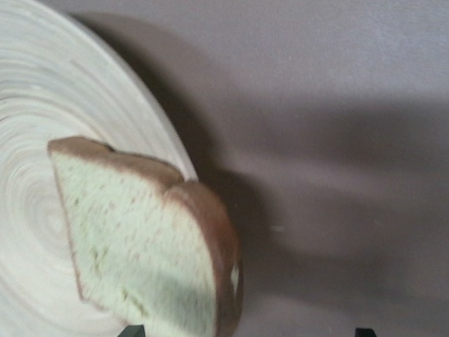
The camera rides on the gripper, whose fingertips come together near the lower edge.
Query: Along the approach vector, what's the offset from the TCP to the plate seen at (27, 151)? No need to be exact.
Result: 4 in
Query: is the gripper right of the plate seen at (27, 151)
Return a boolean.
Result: true
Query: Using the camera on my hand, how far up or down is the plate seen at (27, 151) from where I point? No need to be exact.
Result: up: 4 in
